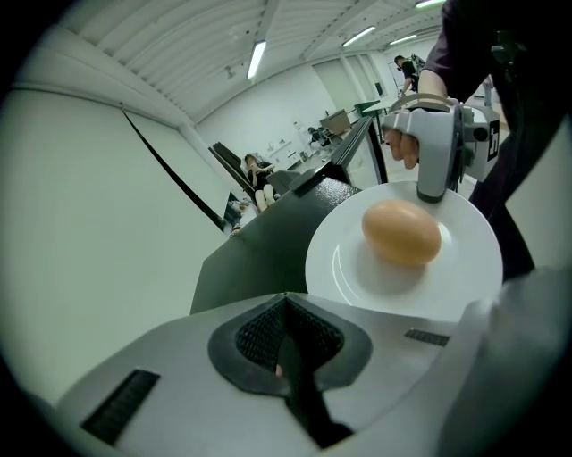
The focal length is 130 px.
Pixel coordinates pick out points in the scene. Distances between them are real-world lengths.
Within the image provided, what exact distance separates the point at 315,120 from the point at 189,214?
4.78 metres

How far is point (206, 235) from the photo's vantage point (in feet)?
3.78

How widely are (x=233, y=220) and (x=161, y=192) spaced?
5.326 ft

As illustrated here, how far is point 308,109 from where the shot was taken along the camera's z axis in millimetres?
3561

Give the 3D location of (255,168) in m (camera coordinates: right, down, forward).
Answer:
(-0.551, -1.074, 2.303)

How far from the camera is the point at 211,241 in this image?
1.16 meters

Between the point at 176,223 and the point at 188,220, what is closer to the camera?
the point at 176,223

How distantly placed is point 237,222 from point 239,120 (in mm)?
3111

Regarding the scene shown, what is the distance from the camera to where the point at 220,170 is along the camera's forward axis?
9.500ft

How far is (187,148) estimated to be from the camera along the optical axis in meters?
2.01

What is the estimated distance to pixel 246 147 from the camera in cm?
355.7

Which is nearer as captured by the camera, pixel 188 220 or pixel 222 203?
pixel 188 220

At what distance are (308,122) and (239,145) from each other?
237.5 cm

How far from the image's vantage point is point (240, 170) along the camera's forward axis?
10.116 ft

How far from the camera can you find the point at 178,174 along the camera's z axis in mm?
1187

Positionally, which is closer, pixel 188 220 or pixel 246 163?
pixel 188 220

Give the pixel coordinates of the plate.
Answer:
(349, 267)

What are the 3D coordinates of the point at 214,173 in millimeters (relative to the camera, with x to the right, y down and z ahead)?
(-1573, -1184, 2654)
